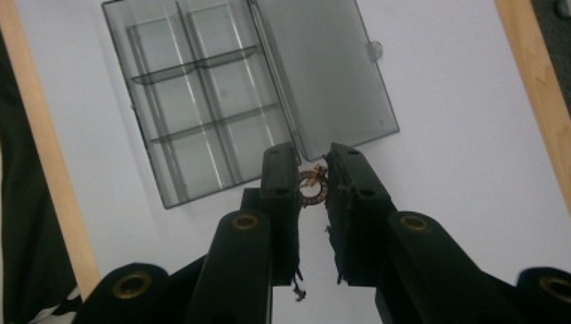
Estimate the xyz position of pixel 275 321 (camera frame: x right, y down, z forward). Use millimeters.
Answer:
(-10, 157, 321)

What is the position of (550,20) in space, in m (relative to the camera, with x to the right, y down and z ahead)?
(0.869, -0.465, 1.074)

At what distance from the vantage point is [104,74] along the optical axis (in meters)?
0.30

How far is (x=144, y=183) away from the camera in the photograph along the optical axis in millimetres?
306

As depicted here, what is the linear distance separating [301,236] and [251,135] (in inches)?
4.46

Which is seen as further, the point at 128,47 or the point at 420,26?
the point at 420,26

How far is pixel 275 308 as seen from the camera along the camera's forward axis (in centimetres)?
32.2

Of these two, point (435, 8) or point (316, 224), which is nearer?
point (316, 224)

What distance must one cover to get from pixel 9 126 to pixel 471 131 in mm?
496

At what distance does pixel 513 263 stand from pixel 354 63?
0.29m

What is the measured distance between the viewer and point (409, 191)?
35.5 centimetres

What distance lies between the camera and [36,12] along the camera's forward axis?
29.6cm

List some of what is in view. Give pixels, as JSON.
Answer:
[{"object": "small ringed trinket", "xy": [310, 185]}]

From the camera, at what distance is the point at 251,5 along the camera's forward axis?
0.29 metres

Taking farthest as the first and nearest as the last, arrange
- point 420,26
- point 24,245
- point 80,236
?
point 420,26 > point 24,245 > point 80,236

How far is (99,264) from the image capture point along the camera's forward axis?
0.29 m

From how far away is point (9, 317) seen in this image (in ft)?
1.06

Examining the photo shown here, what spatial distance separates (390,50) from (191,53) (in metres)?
0.21
